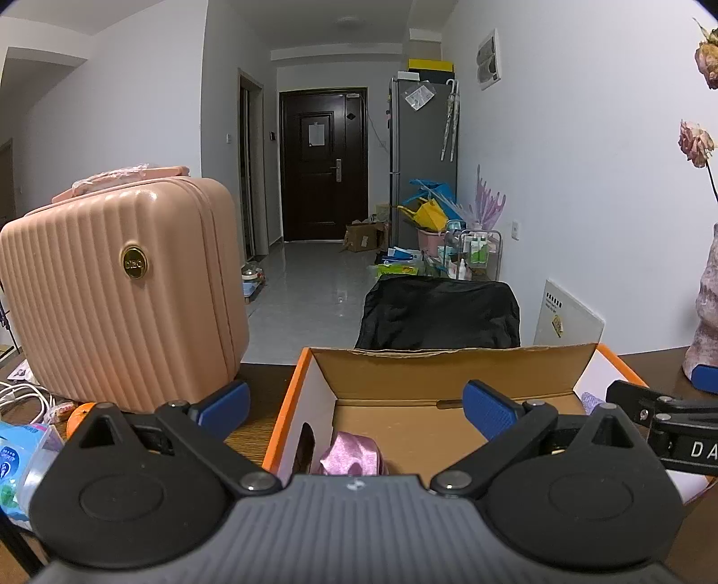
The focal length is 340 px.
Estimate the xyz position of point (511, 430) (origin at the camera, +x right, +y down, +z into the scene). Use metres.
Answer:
(0.041, 0.035, 0.078)

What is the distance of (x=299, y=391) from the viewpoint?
0.861 ft

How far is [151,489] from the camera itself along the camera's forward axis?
48 millimetres

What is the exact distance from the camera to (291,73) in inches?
144.74

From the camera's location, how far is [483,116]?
1.835m

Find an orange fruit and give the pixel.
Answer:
(78, 415)

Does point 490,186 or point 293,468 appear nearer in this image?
point 293,468

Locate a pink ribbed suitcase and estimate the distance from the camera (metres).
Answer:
(121, 287), 0.230 metres

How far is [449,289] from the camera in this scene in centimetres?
104.5

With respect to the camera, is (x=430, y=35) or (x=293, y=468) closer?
(x=293, y=468)

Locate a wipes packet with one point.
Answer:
[18, 458]

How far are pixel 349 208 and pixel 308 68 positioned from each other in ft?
6.782

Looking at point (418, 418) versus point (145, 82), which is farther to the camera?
point (145, 82)

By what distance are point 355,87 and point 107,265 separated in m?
4.507

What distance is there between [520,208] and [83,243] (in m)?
1.680

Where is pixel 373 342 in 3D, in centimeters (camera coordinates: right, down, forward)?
(4.7, 12.7, 101.6)

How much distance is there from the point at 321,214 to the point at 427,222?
2.418m

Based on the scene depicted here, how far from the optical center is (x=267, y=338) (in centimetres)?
208.9

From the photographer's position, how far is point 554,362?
0.315 metres

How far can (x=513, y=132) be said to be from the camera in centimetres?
145.4

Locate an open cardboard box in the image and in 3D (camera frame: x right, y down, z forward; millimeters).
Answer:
[404,373], at (46, 72, 325)
